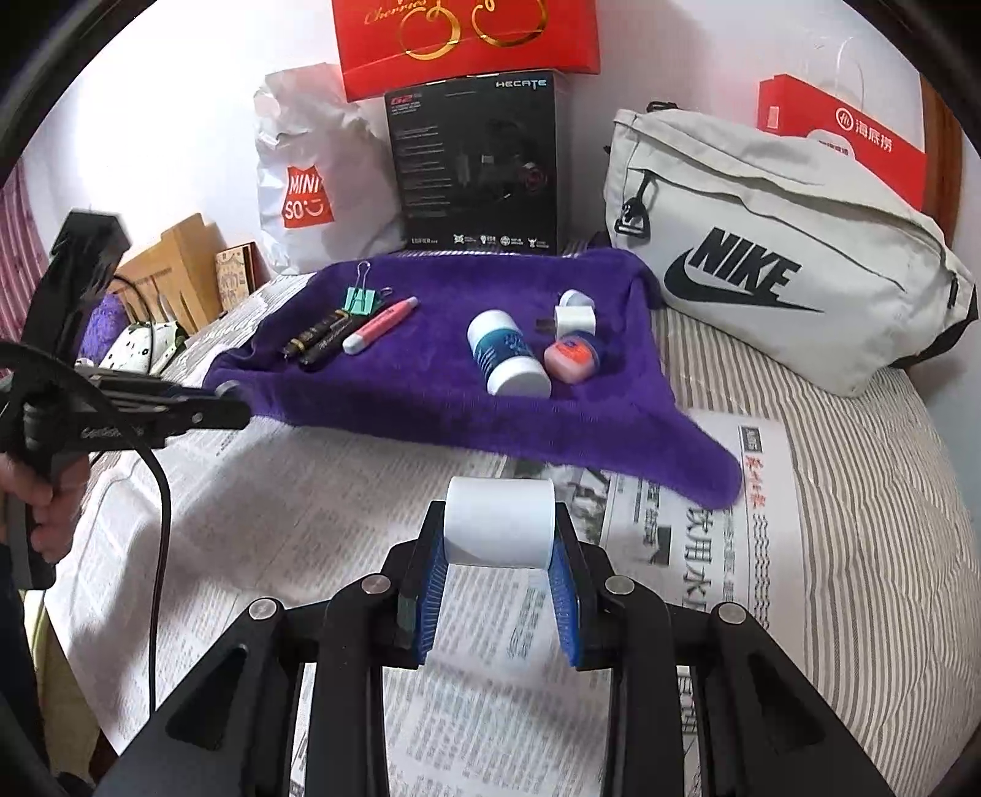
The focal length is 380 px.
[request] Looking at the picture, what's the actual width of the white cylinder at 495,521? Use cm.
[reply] 3.1 centimeters
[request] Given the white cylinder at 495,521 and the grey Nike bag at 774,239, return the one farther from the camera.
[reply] The grey Nike bag
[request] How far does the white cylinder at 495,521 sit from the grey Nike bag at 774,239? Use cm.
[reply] 29.7 centimeters
